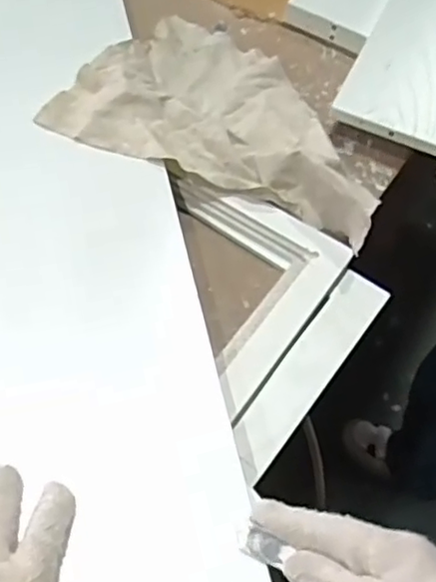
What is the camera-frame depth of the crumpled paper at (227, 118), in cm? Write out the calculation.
Edges: (43, 105), (367, 234)
Actual size across the line of sight ≈ 36.9 cm
Size in pixels = √((367 − 43)² + (234 − 105)²) = 349 px
Focal length ≈ 650 px
Distance = focal length × actual size ÷ size in pixels = 650 × 36.9 ÷ 349 = 68.7 cm
